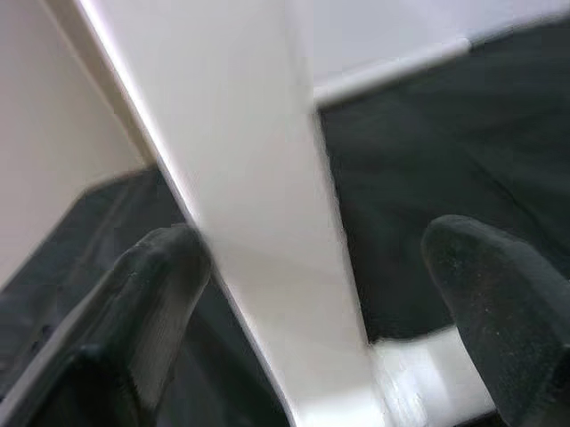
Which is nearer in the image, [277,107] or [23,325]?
[277,107]

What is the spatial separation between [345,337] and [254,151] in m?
0.071

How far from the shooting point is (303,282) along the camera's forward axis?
0.343 feet

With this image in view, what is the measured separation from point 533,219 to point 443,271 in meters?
0.200

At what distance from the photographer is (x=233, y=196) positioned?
9.0 centimetres

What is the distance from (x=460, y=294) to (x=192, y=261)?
63 millimetres

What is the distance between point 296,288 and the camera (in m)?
0.105

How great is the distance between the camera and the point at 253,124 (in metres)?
0.082

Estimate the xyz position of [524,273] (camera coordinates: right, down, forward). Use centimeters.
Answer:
(4.3, 1.1, 6.6)

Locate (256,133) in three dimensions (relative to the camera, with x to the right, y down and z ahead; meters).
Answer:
(-0.007, -0.018, 0.084)

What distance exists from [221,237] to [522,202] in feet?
0.826

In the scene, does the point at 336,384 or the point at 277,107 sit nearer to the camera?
the point at 277,107

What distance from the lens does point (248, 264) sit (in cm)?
9.9

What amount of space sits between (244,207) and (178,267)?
0.023 meters

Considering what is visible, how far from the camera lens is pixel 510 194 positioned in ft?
0.897

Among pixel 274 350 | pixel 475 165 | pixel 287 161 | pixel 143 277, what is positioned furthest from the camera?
pixel 475 165

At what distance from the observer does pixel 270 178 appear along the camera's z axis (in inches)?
3.51

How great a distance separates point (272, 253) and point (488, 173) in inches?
10.45

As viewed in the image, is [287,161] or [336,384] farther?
[336,384]

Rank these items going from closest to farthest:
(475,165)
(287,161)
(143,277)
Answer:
(143,277)
(287,161)
(475,165)

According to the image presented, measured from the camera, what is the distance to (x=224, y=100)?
79 millimetres

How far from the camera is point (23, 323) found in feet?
1.195

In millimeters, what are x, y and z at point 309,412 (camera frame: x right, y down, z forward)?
(8, 77, 140)
